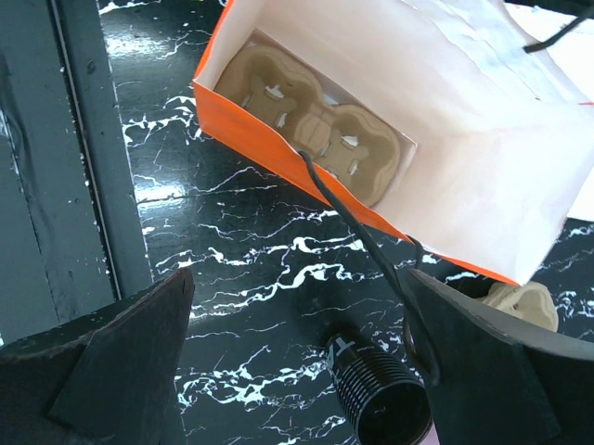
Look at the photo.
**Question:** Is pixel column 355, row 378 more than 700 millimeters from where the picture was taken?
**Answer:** No

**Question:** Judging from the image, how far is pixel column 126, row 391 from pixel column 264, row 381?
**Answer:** 423 millimeters

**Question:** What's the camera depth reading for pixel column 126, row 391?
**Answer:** 92 millimeters

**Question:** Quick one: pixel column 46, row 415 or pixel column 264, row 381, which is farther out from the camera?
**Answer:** Pixel column 264, row 381

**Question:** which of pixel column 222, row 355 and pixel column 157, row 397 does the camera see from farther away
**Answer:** Pixel column 222, row 355

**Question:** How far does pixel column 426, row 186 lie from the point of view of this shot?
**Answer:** 353 millimeters

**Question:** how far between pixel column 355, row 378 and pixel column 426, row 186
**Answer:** 212 millimeters

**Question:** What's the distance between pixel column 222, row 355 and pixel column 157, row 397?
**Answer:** 371 millimeters

